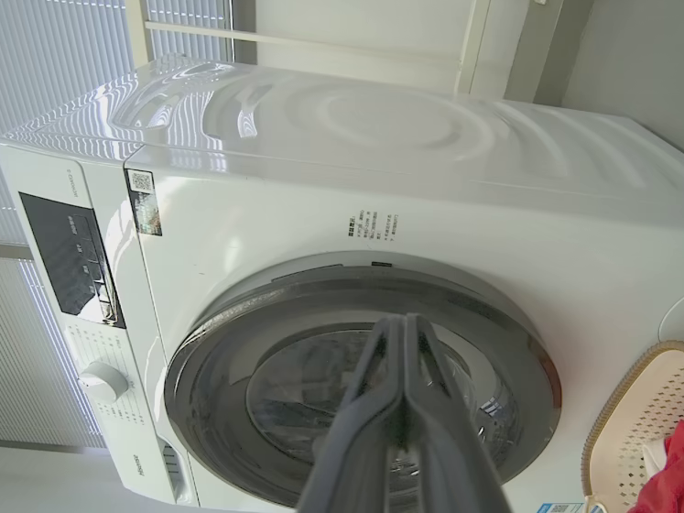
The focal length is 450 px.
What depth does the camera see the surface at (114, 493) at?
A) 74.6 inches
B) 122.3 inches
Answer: A)
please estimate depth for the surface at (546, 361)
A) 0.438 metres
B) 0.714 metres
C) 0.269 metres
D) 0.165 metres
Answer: A)
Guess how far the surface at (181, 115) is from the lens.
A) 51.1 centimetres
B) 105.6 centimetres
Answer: A)
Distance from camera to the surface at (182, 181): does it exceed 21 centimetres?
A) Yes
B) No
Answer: A)
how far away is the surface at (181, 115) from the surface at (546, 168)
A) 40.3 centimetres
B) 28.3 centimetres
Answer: A)
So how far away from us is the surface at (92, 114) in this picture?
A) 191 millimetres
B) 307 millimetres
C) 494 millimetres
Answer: C)
